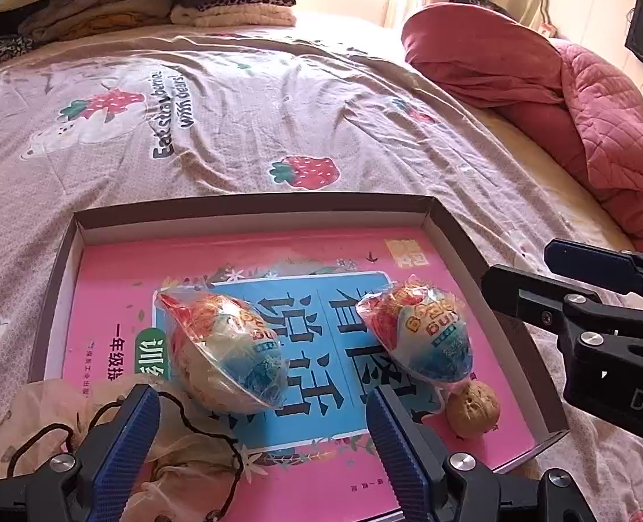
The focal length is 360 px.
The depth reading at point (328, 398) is 19.0 cm.
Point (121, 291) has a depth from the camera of 20.9 cm.
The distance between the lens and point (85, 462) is 6.2 cm.
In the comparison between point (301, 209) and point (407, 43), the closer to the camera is point (301, 209).
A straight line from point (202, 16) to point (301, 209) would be 90.7 cm long.
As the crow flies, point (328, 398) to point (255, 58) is 59.3 cm.
